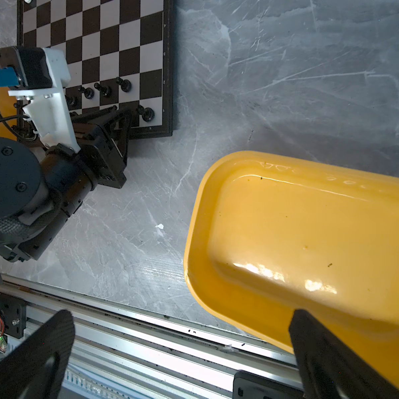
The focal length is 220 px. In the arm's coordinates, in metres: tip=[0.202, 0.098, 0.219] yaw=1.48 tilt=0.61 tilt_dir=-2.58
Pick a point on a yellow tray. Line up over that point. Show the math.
Yellow tray: at (352, 242)
Where the gripper would land: (241, 235)
Offset right in the image: about 0.116 m
Offset up in the image: about 0.001 m
Image right, in the arm's axes = (cos(yaw), sin(yaw)) = (cos(1.48), sin(1.48)) = (0.091, 0.996)
Image up, in the arm's axes = (-sin(yaw), cos(yaw)) = (-0.996, 0.091)
Move = offset right * image right + offset up * image up = 0.116 * (0.091, 0.996) + 0.001 * (-0.996, 0.091) = (0.010, 0.116) m
New position = tip + move = (0.202, 0.098) + (0.010, 0.116) = (0.212, 0.214) m
Distance to move = sqrt(0.010^2 + 0.116^2) = 0.116 m
Lined up already (within 0.02 m)? 0.116 >= 0.02, so no
